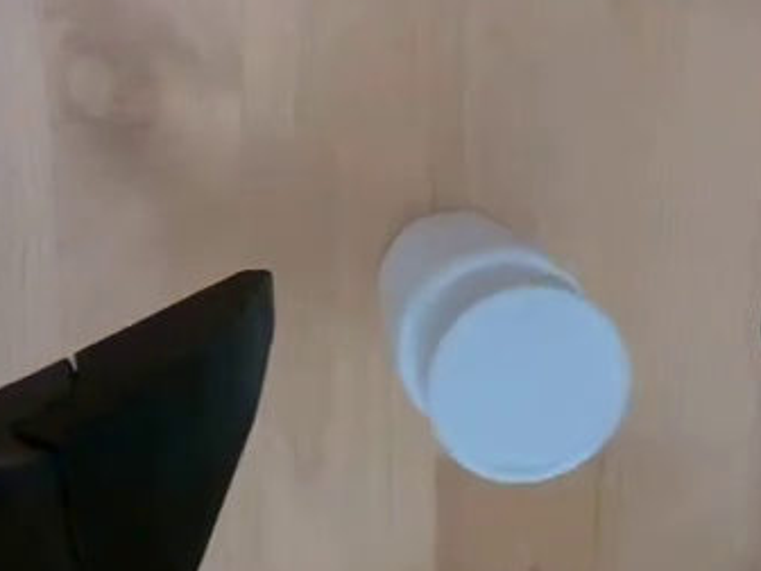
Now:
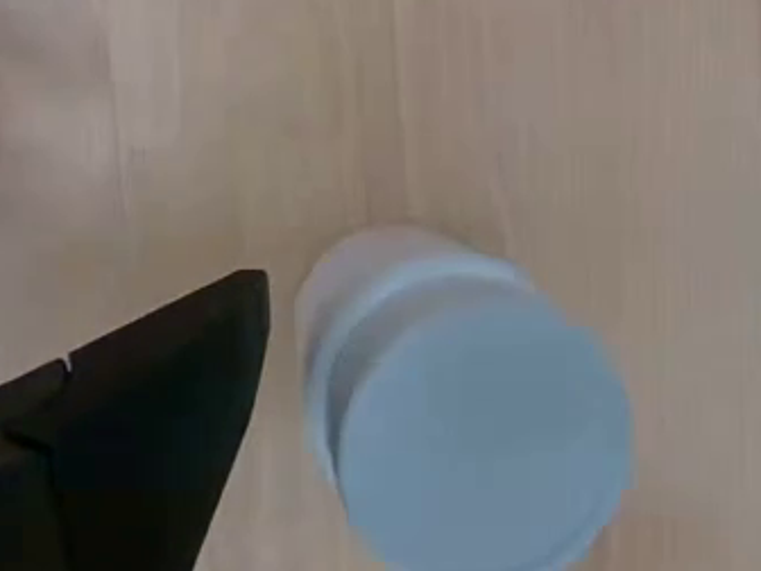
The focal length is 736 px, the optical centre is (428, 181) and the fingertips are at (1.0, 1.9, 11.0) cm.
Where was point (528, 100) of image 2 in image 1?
[568, 108]
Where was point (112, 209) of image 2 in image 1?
[240, 180]
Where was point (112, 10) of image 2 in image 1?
[245, 24]
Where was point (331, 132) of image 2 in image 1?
[409, 132]
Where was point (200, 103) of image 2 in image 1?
[309, 102]
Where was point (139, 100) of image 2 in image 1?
[262, 95]
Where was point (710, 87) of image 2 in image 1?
[722, 98]
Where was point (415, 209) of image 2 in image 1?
[473, 196]
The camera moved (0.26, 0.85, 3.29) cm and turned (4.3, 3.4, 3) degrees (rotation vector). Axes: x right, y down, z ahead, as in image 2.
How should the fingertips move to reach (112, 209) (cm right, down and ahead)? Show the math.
In image 1: (240, 180)
Lens distortion: small
Corrected for the turn = (240, 180) rotated by (-4.3, -3.4, -3) degrees = (194, 247)
Parallax in x = 194 - 112 = 82 px
Pixels from centre = 194 - 428 = -234 px
Depth = (focal length · move right - pixels from centre · move ahead) / parallax = (736 · 0.26 - (-234) · 3.29) / 82 = (191.36 - (-769.86)) / 82 = 961.22 / 82 = 11.7 cm
Right of the camera = (x - centre x) · depth / focal length = (112 - 428) · 11.7 / 736 = -5.0 cm
Down from the camera = (y - centre y) · depth / focal length = (209 - 181) · 11.7 / 736 = 0.4 cm
Offset = (right, down, depth) - fingertips = (-5.0, 0.4, 11.7) - (1.0, 1.9, 11.0) = (-6.0, -1.5, 0.7) cm
Would closing now pinch that exact spot? no
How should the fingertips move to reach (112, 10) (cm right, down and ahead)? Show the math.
In image 1: (245, 24)
Lens distortion: small
Corrected for the turn = (245, 24) rotated by (-4.3, -3.4, -3) degrees = (194, 90)
Parallax in x = 194 - 112 = 82 px
Pixels from centre = 194 - 428 = -234 px
Depth = (focal length · move right - pixels from centre · move ahead) / parallax = (736 · 0.26 - (-234) · 3.29) / 82 = (191.36 - (-769.86)) / 82 = 961.22 / 82 = 11.7 cm
Right of the camera = (x - centre x) · depth / focal length = (112 - 428) · 11.7 / 736 = -5.0 cm
Down from the camera = (y - centre y) · depth / focal length = (10 - 181) · 11.7 / 736 = -2.7 cm
Offset = (right, down, depth) - fingertips = (-5.0, -2.7, 11.7) - (1.0, 1.9, 11.0) = (-6.0, -4.6, 0.7) cm
Would closing now pinch that exact spot? no
